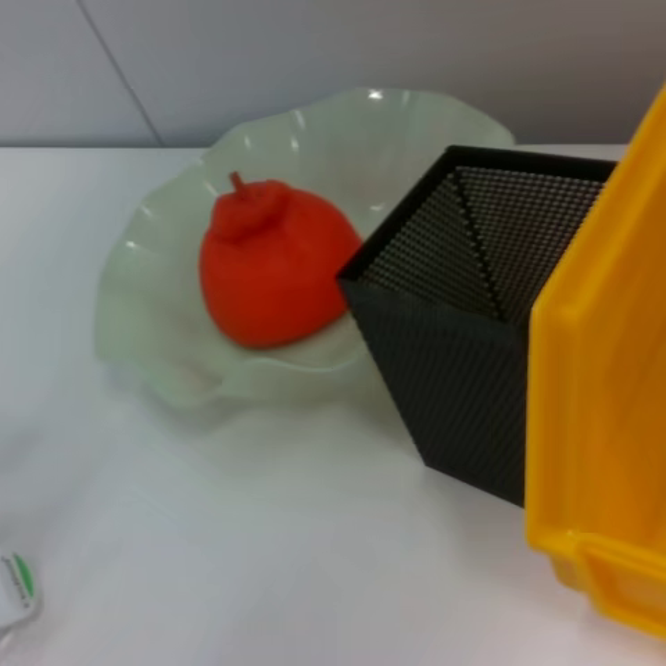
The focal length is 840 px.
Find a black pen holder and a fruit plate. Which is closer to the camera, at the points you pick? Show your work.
Black pen holder: at (472, 361), depth ~ 26.1 cm
Fruit plate: at (154, 319), depth ~ 44.9 cm
Depths: 26.1 < 44.9
Closer: black pen holder
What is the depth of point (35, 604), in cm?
36.5
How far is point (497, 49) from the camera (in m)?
0.462
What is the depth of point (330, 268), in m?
0.410
